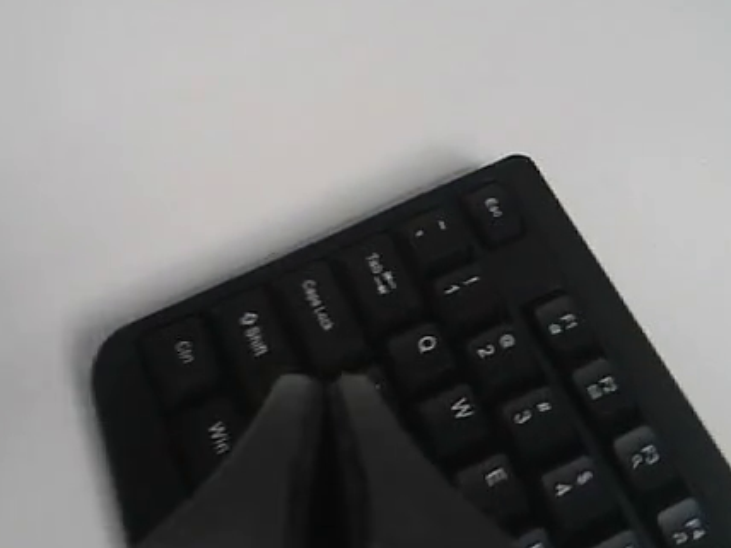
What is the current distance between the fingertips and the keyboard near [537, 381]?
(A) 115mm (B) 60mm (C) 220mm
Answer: A
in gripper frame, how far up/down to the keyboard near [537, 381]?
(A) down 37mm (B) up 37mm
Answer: A
